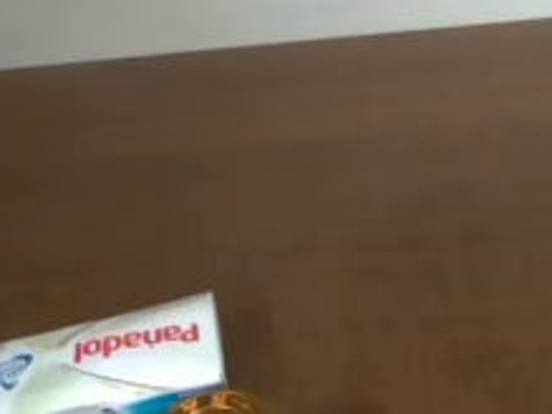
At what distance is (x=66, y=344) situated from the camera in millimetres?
329

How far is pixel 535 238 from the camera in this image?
1.263 ft

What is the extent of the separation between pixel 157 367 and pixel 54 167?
23.9 cm

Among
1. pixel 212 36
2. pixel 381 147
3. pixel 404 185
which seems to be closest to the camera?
pixel 404 185

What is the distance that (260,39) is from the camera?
0.631 metres

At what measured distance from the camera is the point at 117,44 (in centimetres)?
64.6

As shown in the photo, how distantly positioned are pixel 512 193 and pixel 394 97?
13.3cm

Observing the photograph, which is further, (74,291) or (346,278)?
(74,291)

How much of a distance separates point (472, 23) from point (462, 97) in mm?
120

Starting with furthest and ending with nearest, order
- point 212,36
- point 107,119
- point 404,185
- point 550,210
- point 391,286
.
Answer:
1. point 212,36
2. point 107,119
3. point 404,185
4. point 550,210
5. point 391,286

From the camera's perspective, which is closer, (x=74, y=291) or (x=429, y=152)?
(x=74, y=291)

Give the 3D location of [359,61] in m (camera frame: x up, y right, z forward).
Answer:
(0.104, 0.061, 0.579)

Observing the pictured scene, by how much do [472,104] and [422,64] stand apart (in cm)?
7.0

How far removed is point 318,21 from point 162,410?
38.2cm

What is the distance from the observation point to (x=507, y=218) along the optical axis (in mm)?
402

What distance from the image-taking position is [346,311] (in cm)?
36.6

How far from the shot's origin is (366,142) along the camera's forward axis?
0.486 metres

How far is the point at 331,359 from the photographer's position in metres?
0.345

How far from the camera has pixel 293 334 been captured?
360 mm

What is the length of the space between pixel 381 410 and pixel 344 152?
195 mm

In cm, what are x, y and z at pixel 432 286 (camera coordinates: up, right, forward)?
(-3.6, 7.2, 37.0)

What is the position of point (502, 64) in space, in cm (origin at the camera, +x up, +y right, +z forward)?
(9.7, 15.5, 54.1)

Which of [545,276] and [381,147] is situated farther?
[381,147]
